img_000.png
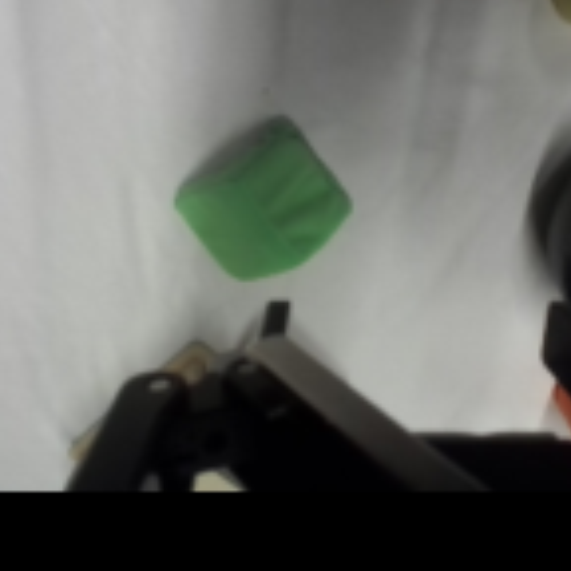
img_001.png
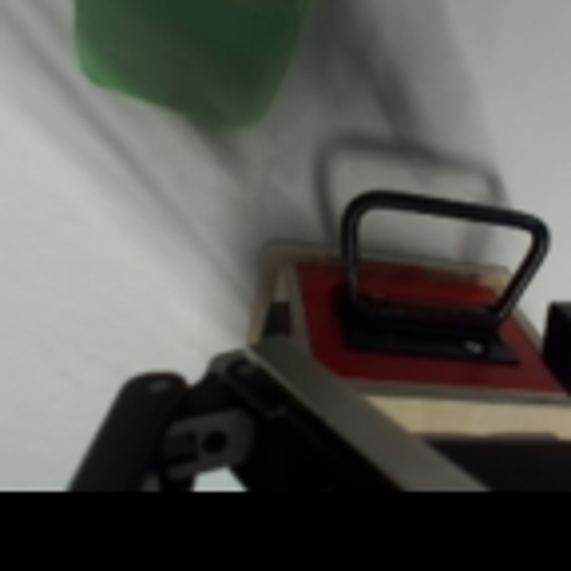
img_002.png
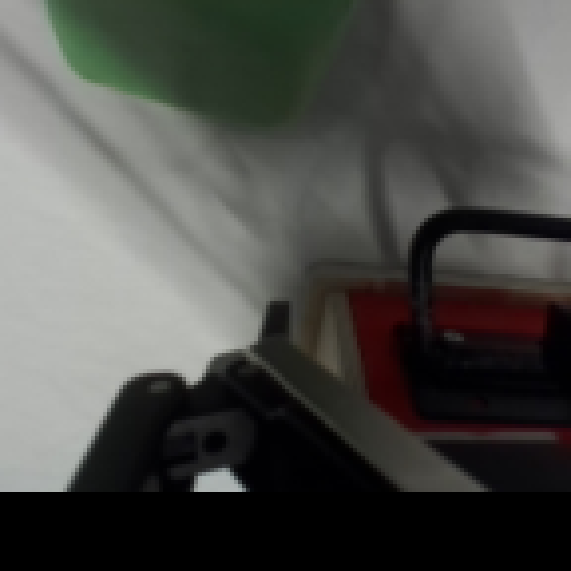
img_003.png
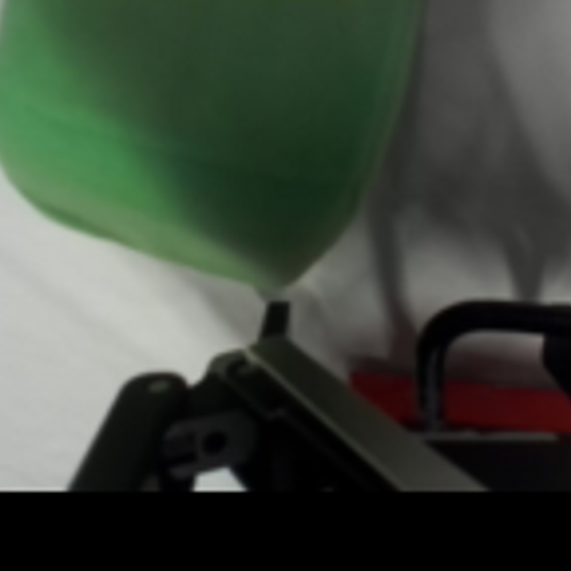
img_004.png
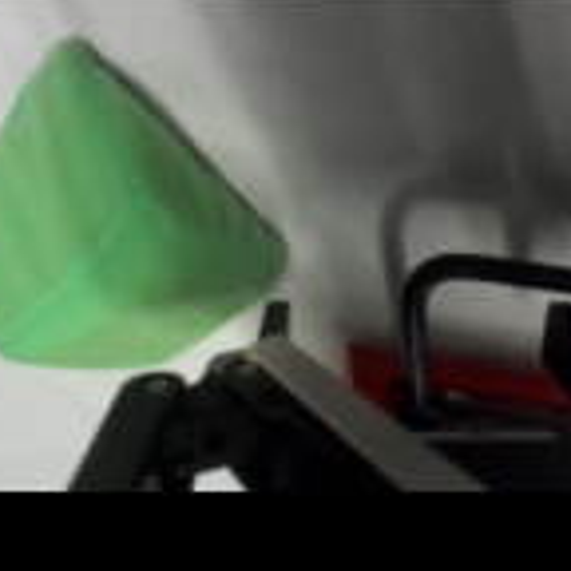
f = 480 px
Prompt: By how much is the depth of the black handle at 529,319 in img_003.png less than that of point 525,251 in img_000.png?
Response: 9.4 inches

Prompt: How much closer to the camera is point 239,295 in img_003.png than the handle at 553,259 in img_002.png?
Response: 1.7 inches

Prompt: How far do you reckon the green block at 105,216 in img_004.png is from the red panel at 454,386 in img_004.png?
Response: approximately 5.2 inches

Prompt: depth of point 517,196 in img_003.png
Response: approximately 5.6 inches

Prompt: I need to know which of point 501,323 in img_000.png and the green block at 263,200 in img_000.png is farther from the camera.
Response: point 501,323 in img_000.png

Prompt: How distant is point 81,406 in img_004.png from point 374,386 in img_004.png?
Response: approximately 5.5 inches

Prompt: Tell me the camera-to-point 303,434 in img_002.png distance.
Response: approximately 3.6 inches

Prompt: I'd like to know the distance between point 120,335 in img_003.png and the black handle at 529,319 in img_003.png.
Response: approximately 5.5 inches

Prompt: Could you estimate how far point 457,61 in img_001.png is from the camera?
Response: approximately 8.5 inches

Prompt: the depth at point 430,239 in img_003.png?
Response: approximately 6.0 inches

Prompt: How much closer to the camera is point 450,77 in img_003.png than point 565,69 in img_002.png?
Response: 1.7 inches

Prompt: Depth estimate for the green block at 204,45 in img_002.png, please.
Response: approximately 5.1 inches

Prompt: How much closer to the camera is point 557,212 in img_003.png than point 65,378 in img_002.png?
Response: 4.3 inches

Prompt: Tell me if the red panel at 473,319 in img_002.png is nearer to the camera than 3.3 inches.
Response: nope

